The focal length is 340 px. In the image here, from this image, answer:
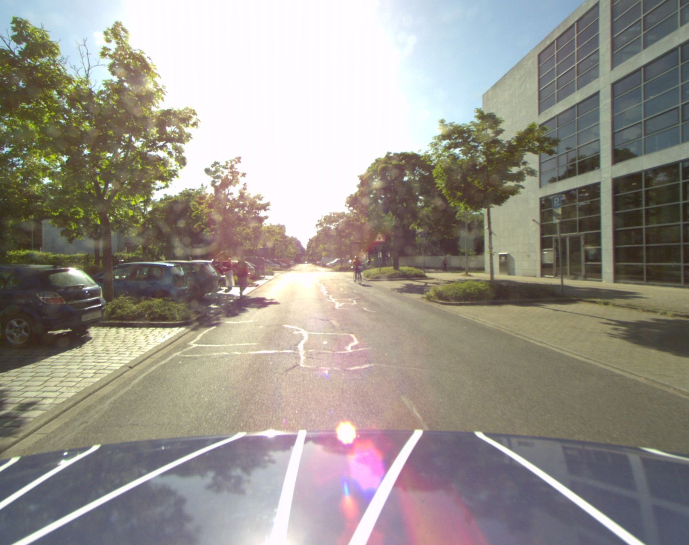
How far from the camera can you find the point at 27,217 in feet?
45.8

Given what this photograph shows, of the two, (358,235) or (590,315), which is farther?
(358,235)

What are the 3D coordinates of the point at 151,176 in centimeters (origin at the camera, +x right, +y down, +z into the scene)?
(-456, -225, 745)

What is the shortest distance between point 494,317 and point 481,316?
14.1 inches

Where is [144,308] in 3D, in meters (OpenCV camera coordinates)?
(-5.19, 0.92, 8.31)

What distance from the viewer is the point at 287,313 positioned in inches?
416

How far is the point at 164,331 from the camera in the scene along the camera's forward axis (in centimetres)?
750

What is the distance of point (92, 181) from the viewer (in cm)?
701

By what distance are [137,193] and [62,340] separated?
3.88 metres

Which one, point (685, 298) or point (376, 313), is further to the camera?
point (685, 298)

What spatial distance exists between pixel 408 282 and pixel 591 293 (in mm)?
10036

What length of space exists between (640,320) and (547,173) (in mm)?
16555

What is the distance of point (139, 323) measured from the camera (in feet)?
25.7

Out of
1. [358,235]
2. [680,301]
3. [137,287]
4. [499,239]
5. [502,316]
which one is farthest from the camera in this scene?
[358,235]

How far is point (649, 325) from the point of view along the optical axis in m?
9.14

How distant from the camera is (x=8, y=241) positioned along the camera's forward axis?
565 inches

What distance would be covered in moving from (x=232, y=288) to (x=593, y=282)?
1942 centimetres

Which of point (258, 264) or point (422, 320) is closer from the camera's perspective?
point (422, 320)

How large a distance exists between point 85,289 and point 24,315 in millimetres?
1228

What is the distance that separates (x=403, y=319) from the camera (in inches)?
389

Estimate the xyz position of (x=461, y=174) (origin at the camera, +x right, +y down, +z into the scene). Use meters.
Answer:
(4.16, -3.62, 13.17)

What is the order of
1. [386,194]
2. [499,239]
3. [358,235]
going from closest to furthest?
[386,194]
[499,239]
[358,235]

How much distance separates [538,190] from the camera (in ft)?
79.8
